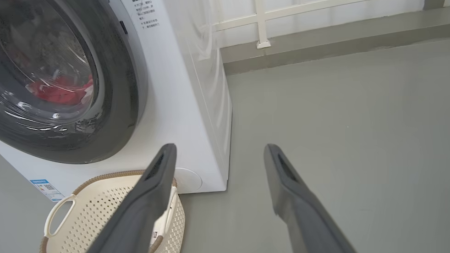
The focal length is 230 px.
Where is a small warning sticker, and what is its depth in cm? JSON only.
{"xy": [45, 186], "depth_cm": 70.6}
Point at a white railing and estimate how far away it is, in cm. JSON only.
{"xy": [262, 16], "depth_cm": 118.4}
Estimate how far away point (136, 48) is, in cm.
37.8
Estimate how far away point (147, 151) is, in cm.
55.3
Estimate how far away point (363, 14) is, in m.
1.205
